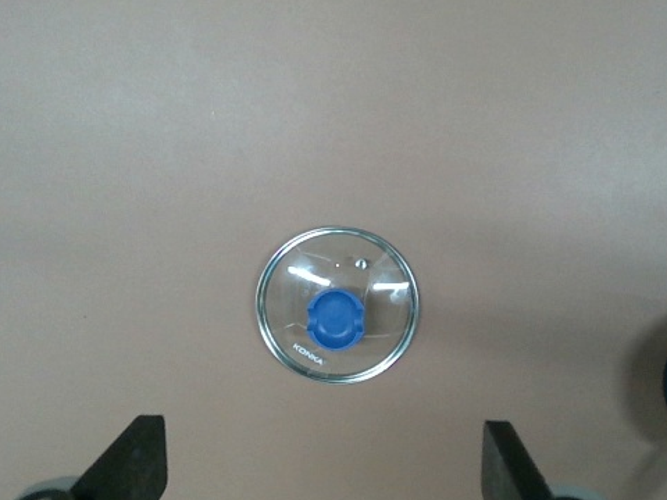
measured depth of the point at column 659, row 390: 58.2 centimetres.
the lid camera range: 51.6 centimetres.
